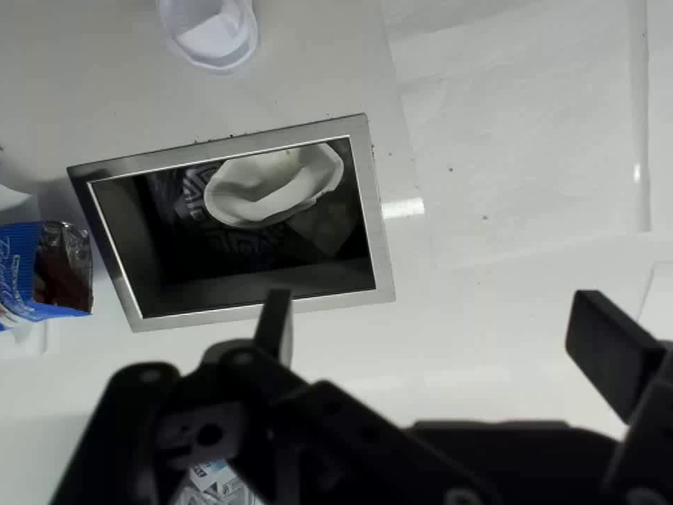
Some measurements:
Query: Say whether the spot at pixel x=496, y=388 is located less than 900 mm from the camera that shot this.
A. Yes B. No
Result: A. Yes
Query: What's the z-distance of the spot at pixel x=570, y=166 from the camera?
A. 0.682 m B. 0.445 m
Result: B. 0.445 m
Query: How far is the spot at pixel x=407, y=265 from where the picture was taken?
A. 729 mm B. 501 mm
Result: B. 501 mm
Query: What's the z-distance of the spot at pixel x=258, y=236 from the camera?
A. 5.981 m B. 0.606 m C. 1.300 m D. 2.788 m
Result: B. 0.606 m
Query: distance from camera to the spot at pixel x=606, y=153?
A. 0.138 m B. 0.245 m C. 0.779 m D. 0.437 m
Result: D. 0.437 m
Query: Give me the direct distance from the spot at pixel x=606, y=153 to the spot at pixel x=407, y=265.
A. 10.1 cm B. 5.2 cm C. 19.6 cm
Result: C. 19.6 cm
